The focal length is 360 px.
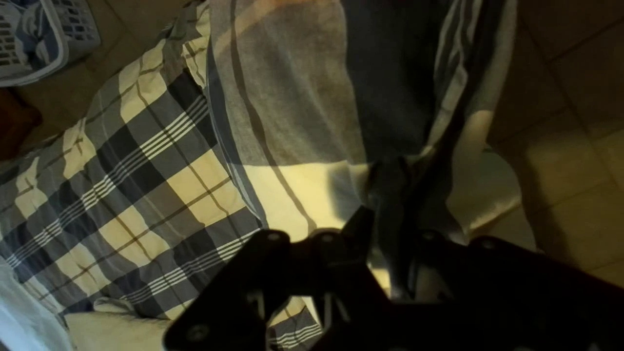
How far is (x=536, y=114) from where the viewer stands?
3.909 feet

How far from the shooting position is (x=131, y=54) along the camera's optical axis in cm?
163.1

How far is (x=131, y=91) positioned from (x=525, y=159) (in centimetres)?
123.9

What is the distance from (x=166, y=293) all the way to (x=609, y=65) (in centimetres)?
148.6

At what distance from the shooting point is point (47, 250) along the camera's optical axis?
1.139 metres

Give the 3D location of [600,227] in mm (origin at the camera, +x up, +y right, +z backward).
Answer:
(-177, 1024, -1277)

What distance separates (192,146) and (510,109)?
105.7 cm

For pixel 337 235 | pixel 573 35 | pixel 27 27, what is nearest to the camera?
pixel 337 235

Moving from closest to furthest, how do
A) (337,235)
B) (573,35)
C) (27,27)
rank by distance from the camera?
(337,235), (573,35), (27,27)

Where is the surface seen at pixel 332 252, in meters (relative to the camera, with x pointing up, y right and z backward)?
(-0.025, 0.006, -0.118)

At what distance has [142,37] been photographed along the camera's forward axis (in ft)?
5.186

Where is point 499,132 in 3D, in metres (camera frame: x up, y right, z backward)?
(0.159, 0.648, -1.248)

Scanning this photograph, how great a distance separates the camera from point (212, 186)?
0.698 m

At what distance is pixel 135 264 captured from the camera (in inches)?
40.29

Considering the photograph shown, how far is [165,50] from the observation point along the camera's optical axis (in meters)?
0.657

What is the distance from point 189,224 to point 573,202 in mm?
1289

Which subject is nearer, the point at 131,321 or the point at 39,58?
the point at 131,321

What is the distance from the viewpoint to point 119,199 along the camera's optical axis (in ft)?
2.947

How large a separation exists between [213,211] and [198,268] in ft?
0.845

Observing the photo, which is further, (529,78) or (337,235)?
(529,78)

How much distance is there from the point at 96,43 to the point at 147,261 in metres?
1.153

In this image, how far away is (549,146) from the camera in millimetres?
1219

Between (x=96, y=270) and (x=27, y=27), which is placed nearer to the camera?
(x=96, y=270)
